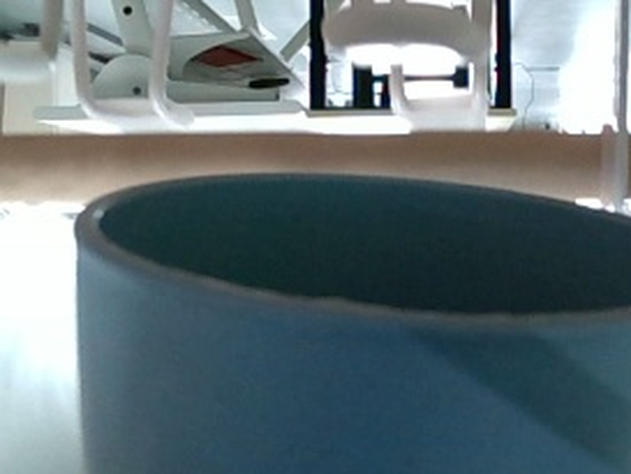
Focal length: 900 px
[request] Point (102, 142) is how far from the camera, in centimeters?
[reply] Looks like 17.5 cm.
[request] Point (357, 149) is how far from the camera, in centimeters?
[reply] Looks like 16.6 cm.
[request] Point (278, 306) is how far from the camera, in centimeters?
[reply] Looks like 7.7 cm.
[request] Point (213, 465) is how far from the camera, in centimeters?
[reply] Looks like 8.4 cm.
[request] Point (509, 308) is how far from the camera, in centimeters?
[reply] Looks like 13.7 cm.
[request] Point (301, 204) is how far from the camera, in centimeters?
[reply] Looks like 13.4 cm.
